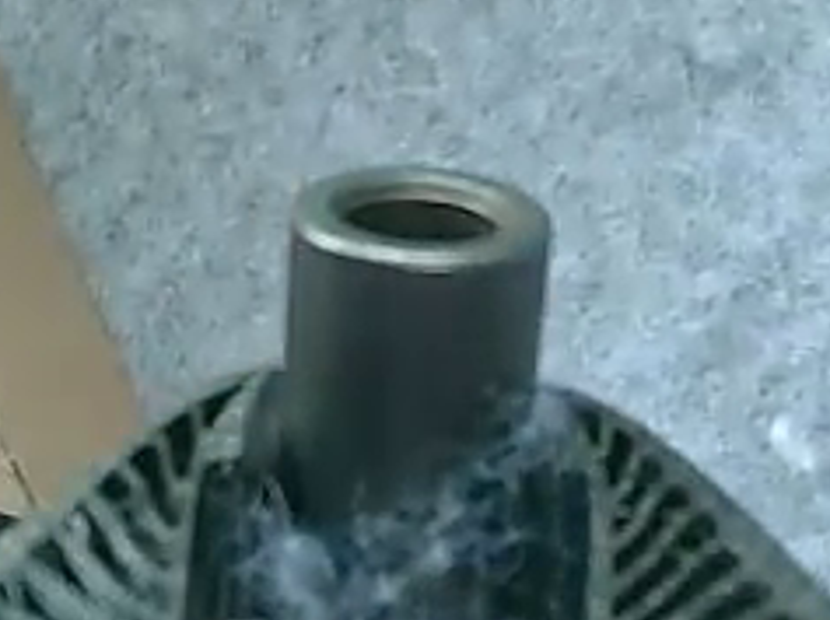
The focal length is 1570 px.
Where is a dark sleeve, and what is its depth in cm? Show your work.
Position in the image: (418, 295)
Endpoints: (404, 490), (424, 168)
Size in the image = √((424 - 404)² + (490 - 168)²) = 323 px
True size ≈ 2.4 cm
Distance = focal length × true size / size in the image = 1570 × 2.4 / 323 = 11.7 cm
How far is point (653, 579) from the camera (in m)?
0.10
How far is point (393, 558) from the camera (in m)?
0.11
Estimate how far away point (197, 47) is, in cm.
31.0
